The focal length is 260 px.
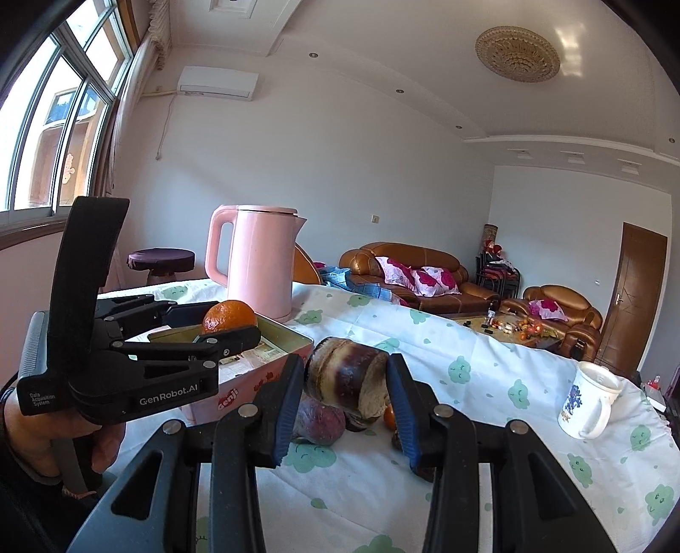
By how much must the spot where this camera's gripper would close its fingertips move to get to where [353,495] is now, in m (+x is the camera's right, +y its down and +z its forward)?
(0.008, 0.135, 0.043)

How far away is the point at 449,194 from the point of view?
352.8 centimetres

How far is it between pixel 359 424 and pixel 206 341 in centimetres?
18.2

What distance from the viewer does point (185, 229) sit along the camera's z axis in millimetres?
2089

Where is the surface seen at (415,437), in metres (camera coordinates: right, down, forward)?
(0.020, 0.041, 0.064)

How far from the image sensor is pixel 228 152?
206.8 cm

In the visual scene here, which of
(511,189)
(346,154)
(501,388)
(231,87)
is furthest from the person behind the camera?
(511,189)

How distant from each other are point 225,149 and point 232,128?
233mm

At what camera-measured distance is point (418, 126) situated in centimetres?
296.4

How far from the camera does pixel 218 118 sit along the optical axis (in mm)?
1894

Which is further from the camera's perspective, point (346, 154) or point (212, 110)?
point (346, 154)

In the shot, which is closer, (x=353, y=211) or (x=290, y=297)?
(x=290, y=297)

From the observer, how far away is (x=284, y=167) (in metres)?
2.38

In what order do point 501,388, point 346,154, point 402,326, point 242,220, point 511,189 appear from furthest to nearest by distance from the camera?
point 511,189 → point 346,154 → point 402,326 → point 242,220 → point 501,388

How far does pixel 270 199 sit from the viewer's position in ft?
7.92

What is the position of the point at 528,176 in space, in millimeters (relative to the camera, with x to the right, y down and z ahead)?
(3199, -2006, 3338)

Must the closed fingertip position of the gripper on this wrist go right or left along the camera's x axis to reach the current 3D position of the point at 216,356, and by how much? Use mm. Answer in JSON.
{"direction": "left", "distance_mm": 76}

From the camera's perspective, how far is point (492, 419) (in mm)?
286

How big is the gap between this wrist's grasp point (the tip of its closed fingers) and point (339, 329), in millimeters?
388

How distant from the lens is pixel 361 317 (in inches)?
20.71

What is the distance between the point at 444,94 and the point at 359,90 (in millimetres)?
1051

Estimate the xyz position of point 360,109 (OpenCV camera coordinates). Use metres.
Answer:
(0.200, -2.166, 2.531)

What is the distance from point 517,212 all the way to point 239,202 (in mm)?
4252

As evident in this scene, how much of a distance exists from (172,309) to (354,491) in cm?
21.3

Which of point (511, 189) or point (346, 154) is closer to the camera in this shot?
point (346, 154)

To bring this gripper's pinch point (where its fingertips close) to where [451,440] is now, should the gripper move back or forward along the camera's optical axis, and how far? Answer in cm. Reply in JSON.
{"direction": "back", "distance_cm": 7.2}

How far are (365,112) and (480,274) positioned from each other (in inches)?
116.39
